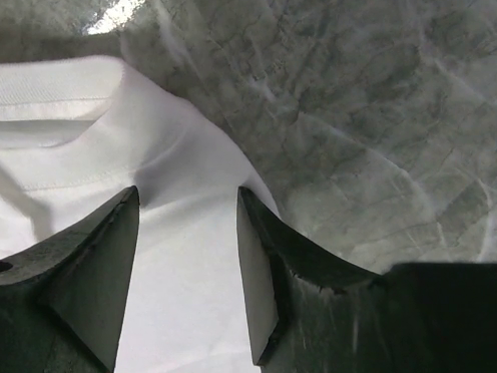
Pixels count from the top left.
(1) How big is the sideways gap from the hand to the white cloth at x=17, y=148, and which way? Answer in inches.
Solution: 2.7 inches to the left
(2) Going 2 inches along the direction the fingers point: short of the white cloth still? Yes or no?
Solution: no
